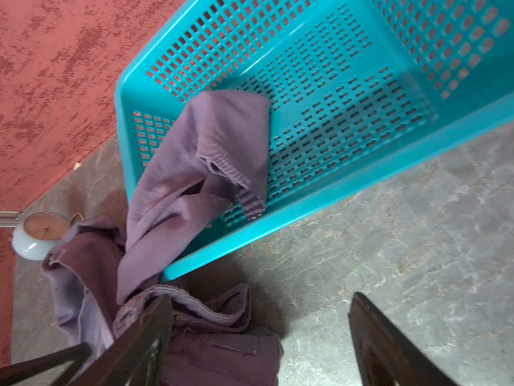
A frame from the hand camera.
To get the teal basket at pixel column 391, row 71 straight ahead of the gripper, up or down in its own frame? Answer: up
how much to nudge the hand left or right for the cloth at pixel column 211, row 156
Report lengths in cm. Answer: left: 4.5 centimeters
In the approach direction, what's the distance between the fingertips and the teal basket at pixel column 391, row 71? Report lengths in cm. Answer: ~20.2 centimeters
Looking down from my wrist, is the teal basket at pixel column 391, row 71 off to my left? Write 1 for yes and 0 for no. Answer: 0
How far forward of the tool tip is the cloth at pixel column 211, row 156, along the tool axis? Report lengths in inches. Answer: ~6.2 inches
